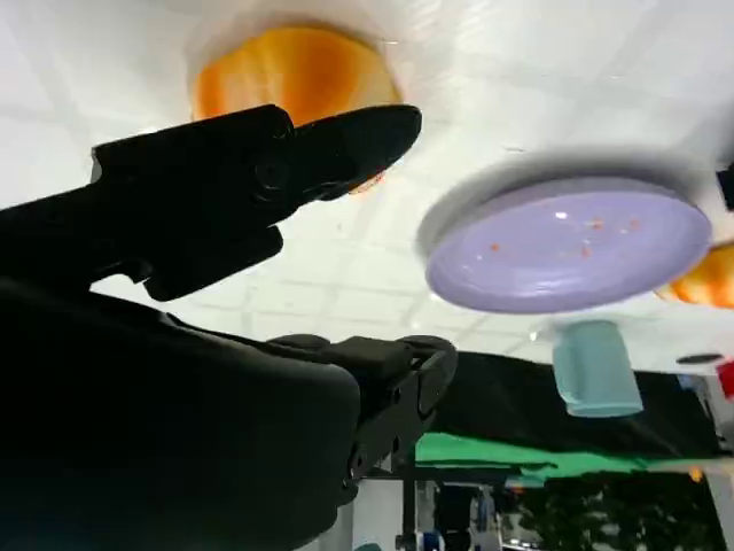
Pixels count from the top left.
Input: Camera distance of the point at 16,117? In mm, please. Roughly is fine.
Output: 237 millimetres
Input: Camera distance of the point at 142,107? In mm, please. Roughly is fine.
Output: 232 millimetres
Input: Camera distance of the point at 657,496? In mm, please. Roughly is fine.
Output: 3259 millimetres
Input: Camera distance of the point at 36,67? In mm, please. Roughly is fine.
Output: 210 millimetres
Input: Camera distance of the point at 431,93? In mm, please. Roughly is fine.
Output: 224 millimetres
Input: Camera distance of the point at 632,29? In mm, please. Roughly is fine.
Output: 192 millimetres
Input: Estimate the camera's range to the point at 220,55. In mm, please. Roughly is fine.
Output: 205 millimetres
